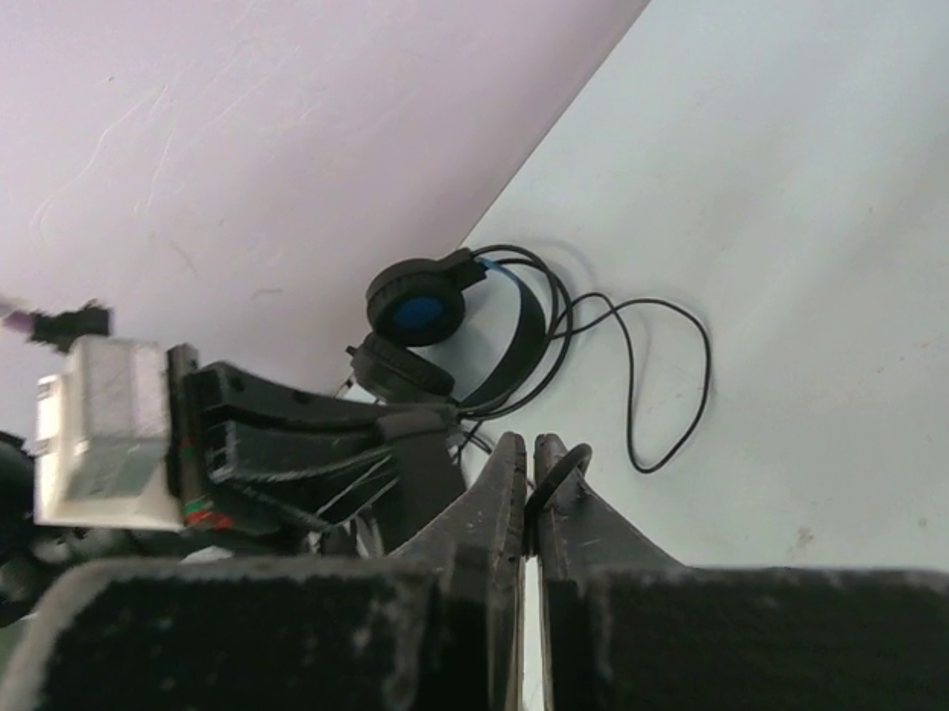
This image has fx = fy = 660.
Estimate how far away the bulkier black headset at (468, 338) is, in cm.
67.1
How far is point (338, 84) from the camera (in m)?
0.680
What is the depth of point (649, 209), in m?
0.623
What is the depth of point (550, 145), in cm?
74.4
